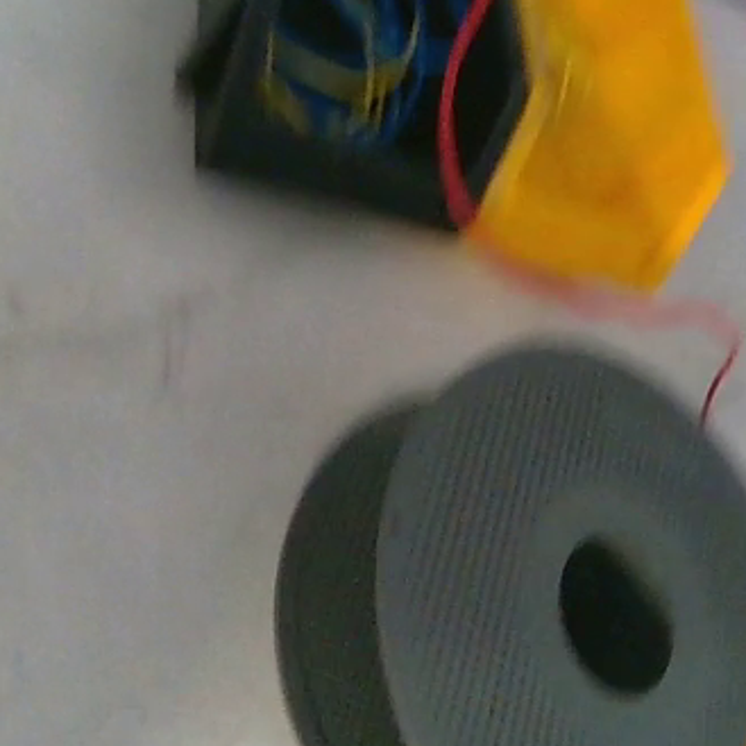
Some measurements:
If a wipe transition reveals the image starting from the left edge, is the gripper revealed before or after the spool?
(A) after (B) before
B
If one arm comes in from the left edge of the photo and another from the right, which arm is nearer to the yellow bin near (611, 132), right or left?
(A) right (B) left
A
As the camera sees it, are both 'the gripper isn't right of the spool' and 'the spool isn't left of the gripper' true?
(A) yes (B) no
A
